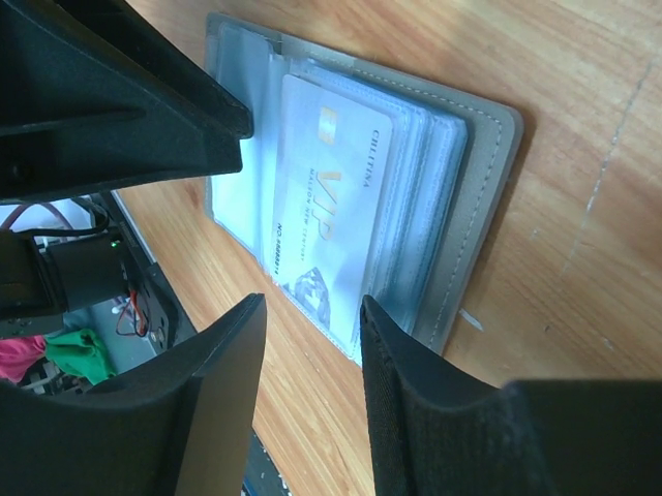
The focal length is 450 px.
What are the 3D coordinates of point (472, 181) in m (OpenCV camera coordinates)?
(0.036, -0.017, 0.115)

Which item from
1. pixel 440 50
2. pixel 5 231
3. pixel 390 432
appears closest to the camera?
pixel 390 432

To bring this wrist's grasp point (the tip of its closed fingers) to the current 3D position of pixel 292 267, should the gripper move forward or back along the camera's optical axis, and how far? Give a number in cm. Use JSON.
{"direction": "forward", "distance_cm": 3.1}

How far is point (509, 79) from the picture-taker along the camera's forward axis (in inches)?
4.18

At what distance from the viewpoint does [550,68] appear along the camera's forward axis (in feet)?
0.323

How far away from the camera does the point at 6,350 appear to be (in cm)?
67.8

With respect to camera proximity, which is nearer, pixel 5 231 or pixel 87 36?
pixel 87 36

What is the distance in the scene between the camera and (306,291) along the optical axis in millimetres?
177

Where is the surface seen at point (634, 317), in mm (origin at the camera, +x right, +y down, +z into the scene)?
(68, 16, 99)

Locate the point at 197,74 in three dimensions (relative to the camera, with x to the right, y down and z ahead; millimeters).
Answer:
(-55, -72, 182)

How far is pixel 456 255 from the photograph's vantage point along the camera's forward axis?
0.407 ft

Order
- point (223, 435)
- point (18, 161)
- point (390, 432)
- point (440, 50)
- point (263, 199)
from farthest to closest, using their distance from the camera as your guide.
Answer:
point (263, 199)
point (18, 161)
point (440, 50)
point (223, 435)
point (390, 432)

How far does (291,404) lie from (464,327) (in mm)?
143

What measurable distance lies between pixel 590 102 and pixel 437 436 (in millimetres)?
82

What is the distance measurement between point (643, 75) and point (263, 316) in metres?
0.114

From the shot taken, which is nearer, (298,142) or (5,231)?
(298,142)

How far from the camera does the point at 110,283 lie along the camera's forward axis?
396 mm

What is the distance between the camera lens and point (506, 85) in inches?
4.22

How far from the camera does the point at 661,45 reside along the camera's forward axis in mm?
83

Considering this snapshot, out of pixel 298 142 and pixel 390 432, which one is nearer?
pixel 390 432

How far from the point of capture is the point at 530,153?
0.107 m

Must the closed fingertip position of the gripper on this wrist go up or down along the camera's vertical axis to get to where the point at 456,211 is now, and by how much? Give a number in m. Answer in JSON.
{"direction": "up", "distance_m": 0.029}

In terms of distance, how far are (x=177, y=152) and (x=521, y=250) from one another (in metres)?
0.114

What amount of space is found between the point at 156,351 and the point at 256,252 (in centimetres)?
27.7

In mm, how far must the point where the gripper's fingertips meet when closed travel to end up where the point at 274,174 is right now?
61

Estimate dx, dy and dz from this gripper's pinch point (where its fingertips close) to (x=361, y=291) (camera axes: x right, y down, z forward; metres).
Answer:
(0.018, -0.004, 0.002)

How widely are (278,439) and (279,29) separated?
0.230 metres
